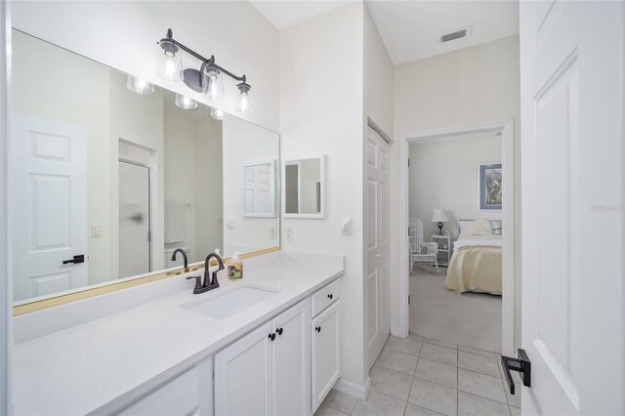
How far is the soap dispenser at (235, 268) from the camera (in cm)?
163.6
